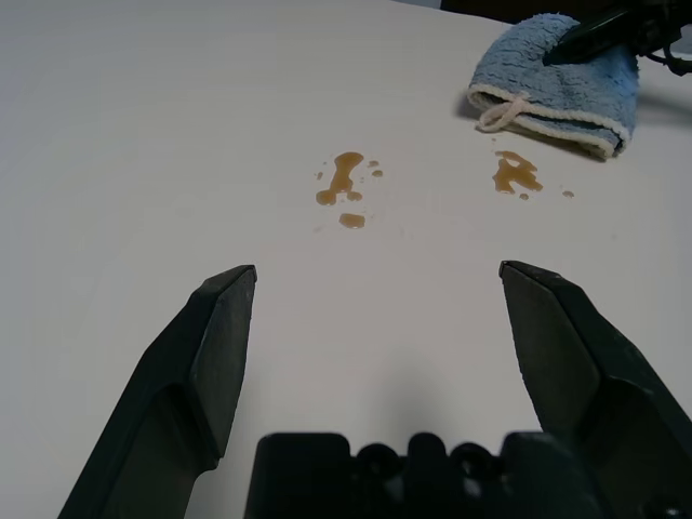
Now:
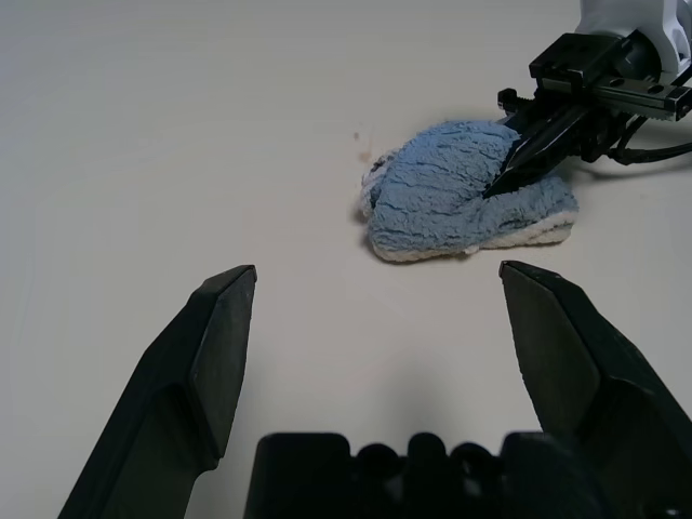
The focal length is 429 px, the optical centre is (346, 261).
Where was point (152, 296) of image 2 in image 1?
[119, 345]
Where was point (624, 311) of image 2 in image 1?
hidden
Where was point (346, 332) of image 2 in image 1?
[335, 378]
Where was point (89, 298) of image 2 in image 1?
[45, 350]
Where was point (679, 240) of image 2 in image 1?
[663, 270]
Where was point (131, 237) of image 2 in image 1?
[95, 279]
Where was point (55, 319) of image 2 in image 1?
[3, 376]
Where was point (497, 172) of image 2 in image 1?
moved
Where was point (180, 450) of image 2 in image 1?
on the gripper
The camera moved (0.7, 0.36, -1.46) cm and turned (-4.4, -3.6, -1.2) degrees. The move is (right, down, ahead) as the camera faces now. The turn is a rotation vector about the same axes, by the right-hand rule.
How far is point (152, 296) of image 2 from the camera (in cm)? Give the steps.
In image 1: (119, 345)
Lens distortion: small
With the camera's turn undone = (119, 345) rotated by (4.4, 3.6, 1.2) degrees = (153, 305)
Disparity in y = 305 - 296 = 9 px, too small to triangulate
Depth by eye ≈ 23.3 cm
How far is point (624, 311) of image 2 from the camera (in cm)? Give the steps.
In image 1: hidden, so can't triangulate
Depth by eye ≈ 24.5 cm
